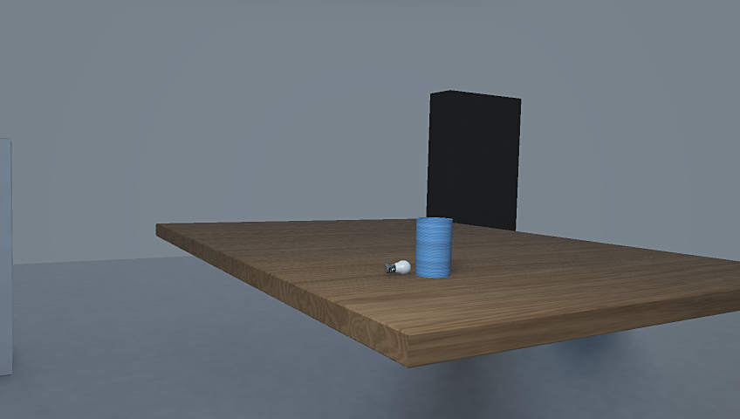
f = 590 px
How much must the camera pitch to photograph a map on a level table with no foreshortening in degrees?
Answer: ~87°
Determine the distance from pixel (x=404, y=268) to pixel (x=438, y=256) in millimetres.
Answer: ~46 millimeters
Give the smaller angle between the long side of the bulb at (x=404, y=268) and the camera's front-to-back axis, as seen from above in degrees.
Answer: ~68°
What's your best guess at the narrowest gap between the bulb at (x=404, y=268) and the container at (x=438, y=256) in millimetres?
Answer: ~8 millimeters
